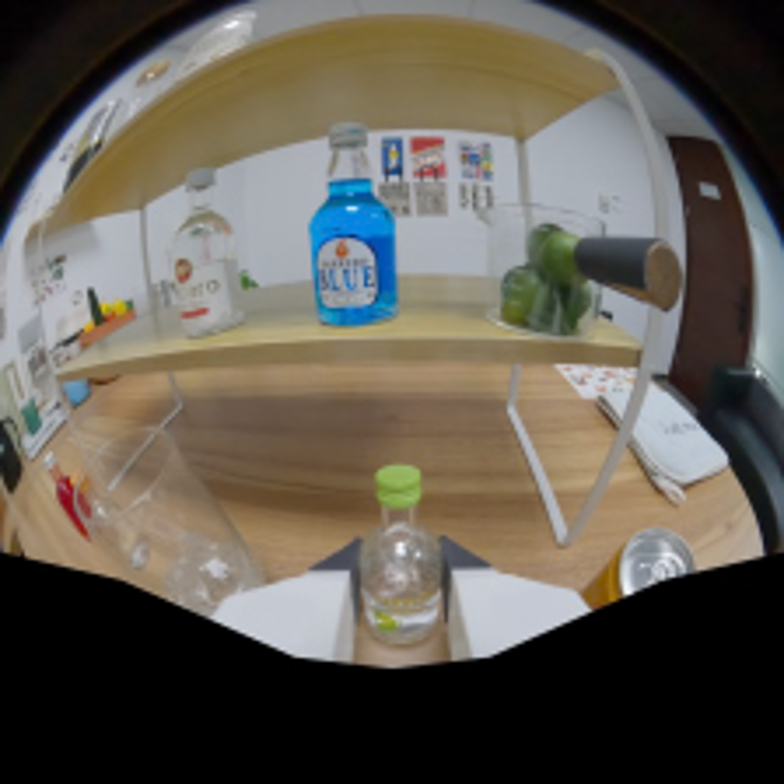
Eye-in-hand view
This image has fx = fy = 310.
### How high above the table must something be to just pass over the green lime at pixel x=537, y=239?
It reaches 8.1 inches.

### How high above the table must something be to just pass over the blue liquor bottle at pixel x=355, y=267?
Its top is 9.8 inches up.

